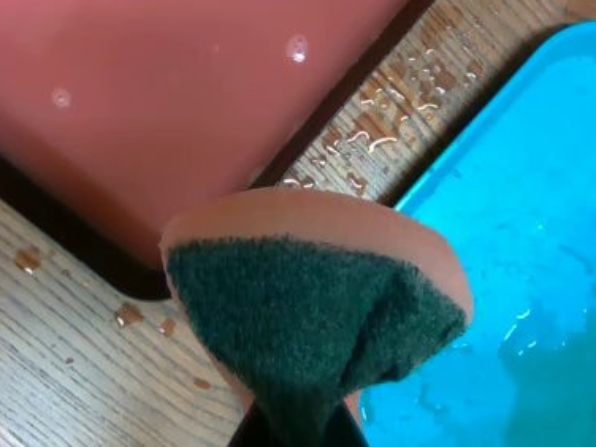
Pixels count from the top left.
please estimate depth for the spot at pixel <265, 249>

69 mm

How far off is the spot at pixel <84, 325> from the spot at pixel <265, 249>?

231 mm

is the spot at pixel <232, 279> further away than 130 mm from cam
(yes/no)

No

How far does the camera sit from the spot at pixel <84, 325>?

268 mm

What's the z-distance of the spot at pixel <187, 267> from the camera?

71 mm

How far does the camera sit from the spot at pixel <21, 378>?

267 mm

